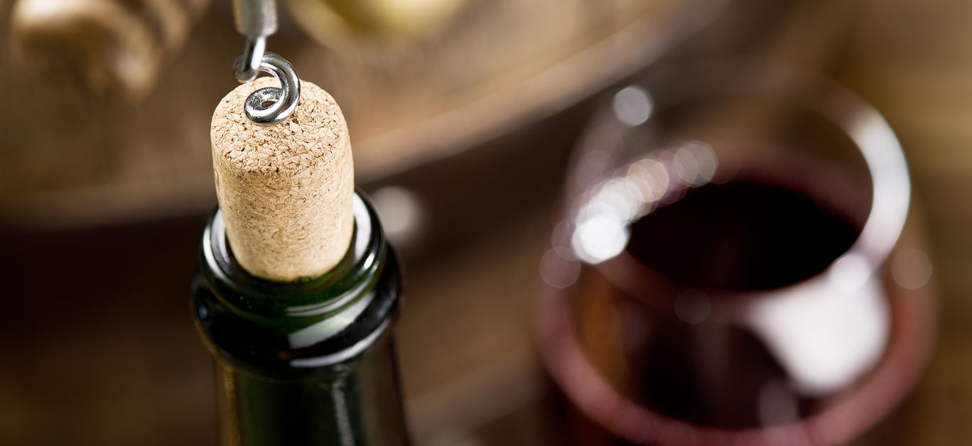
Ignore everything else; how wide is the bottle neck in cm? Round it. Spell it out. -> Three centimetres.
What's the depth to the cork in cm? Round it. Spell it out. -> Twenty centimetres.
